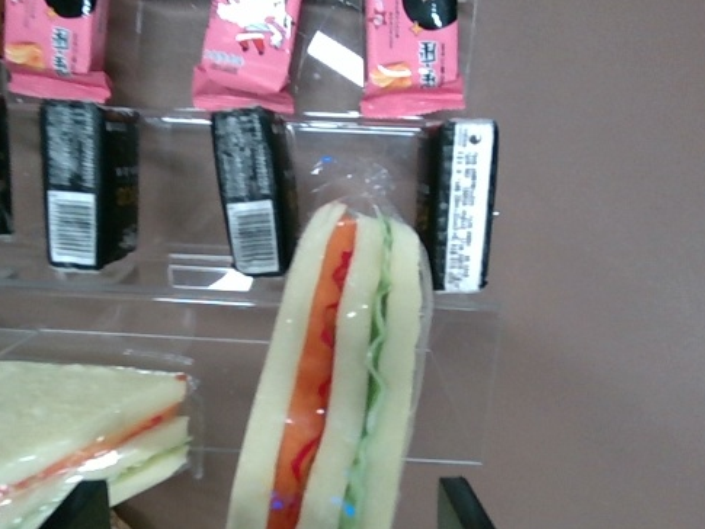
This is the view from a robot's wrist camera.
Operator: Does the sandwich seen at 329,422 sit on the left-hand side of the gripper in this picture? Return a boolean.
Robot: false
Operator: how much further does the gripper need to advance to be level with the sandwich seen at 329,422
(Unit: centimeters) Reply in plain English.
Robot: The fingertips would draw level with the sandwich seen at 329,422 after a forward move of 3.0 cm.
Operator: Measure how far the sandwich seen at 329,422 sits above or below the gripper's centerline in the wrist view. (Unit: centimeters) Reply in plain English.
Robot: The TCP, moving up or down in the tool frame to center on the sandwich seen at 329,422, needs to go 0.7 cm up.
